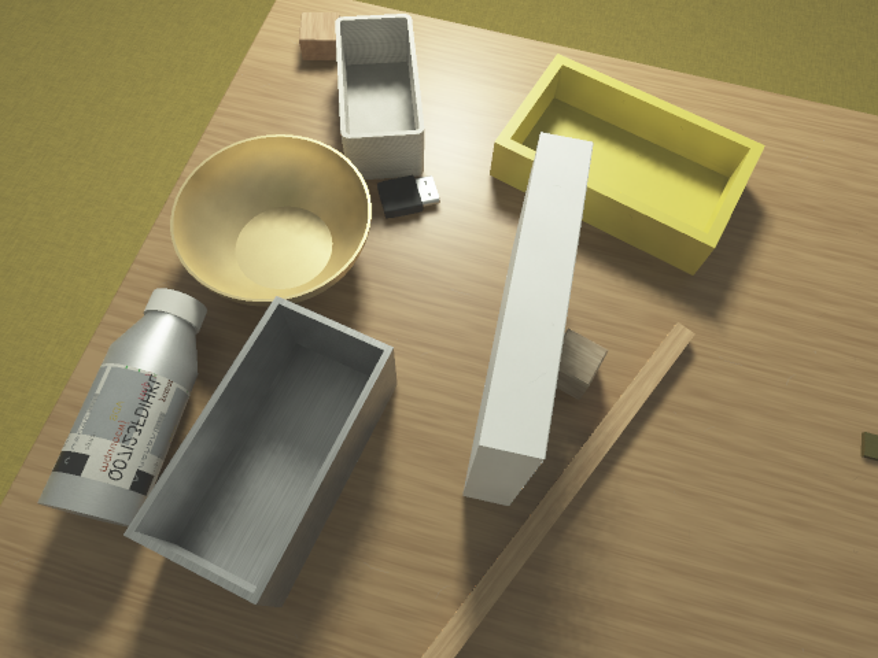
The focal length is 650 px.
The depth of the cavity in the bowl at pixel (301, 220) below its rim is 36 millimetres.
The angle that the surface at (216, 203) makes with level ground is 51 deg.
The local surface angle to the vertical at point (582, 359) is 90 deg.
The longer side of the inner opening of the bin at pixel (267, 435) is 122 millimetres.
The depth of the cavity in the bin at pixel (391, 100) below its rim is 38 millimetres.
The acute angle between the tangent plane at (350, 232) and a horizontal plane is 47 deg.
